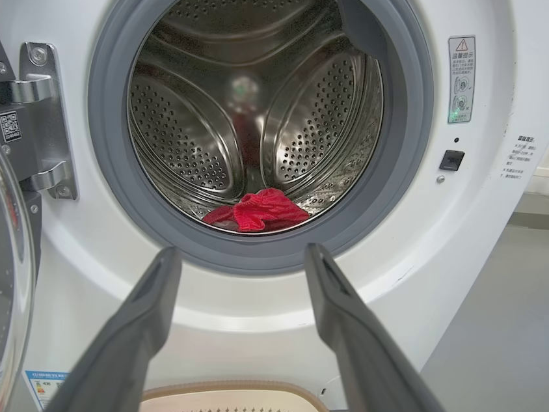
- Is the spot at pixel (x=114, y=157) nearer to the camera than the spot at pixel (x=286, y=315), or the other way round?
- The spot at pixel (x=114, y=157) is closer to the camera.
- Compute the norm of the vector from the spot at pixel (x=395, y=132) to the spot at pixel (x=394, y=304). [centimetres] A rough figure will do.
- 22 centimetres
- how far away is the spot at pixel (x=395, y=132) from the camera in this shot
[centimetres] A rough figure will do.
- Its depth is about 35 centimetres.
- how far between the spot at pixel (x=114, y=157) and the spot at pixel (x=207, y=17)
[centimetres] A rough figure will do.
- ~35 centimetres
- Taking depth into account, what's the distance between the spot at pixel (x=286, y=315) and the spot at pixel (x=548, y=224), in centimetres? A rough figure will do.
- roughly 140 centimetres
